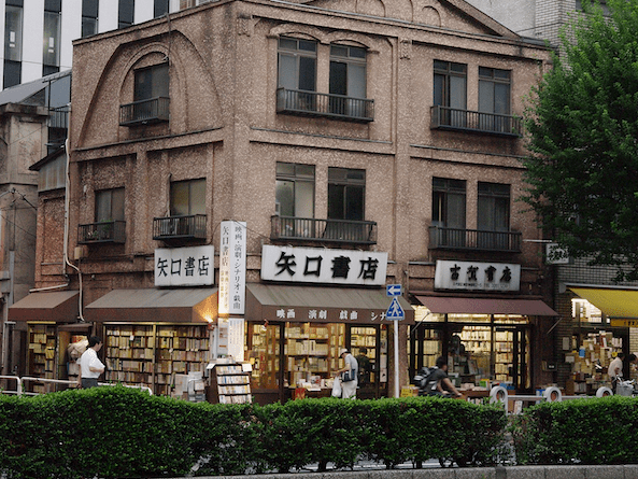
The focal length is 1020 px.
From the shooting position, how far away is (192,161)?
1176 inches

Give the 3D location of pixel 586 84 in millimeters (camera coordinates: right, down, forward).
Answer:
(7265, -4203, 27854)

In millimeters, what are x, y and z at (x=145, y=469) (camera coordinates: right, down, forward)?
(-2381, 3166, 13959)

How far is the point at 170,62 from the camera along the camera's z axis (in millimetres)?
30644

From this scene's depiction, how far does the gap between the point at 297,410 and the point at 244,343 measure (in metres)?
13.5

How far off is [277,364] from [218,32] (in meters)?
9.63

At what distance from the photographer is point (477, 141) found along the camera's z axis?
106 ft

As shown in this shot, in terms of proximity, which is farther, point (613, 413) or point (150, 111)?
point (150, 111)

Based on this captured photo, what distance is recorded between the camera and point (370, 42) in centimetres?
3068

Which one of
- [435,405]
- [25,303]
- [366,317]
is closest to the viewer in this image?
[435,405]

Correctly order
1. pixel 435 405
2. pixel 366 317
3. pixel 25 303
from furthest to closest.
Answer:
pixel 25 303
pixel 366 317
pixel 435 405

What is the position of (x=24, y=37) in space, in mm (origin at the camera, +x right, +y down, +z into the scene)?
(-15603, -10708, 53583)

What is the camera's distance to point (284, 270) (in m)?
28.8

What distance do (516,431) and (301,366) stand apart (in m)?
13.6

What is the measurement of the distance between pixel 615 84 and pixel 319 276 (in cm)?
963

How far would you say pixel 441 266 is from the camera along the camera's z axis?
3119 cm

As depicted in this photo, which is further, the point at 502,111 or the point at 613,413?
the point at 502,111

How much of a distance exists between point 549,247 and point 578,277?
239 cm

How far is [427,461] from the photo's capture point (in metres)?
17.4

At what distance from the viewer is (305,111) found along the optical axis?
29296 mm

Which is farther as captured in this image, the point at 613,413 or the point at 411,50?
the point at 411,50

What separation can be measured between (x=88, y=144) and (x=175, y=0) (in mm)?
28119

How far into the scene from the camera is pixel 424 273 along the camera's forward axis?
102ft
